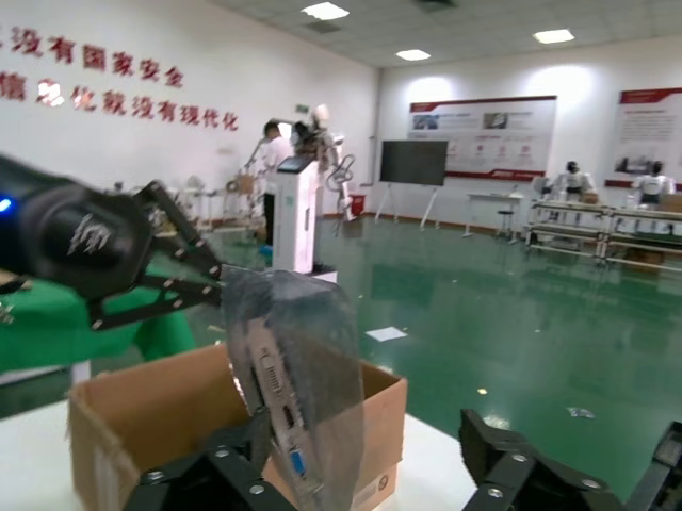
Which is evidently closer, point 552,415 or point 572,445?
point 572,445

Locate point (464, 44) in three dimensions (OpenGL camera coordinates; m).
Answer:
(1.757, 3.116, -6.028)

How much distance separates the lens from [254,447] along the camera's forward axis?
131mm

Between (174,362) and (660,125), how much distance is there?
6.633 meters

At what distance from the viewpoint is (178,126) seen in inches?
217.75

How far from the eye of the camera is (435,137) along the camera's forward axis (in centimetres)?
694.0

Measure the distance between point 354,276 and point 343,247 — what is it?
1.300m

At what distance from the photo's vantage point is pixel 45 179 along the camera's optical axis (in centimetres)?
25.8

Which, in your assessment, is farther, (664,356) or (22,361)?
(664,356)

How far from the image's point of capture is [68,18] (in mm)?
4560

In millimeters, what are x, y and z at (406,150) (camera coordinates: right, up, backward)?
(1069, 1819, -7060)

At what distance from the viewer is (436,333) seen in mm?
3027

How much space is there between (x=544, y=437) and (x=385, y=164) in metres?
5.941

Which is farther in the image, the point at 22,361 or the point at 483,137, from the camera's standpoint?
the point at 483,137

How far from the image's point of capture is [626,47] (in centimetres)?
541.0

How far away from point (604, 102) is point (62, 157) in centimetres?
690.4

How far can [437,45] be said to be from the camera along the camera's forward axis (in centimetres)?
615.8
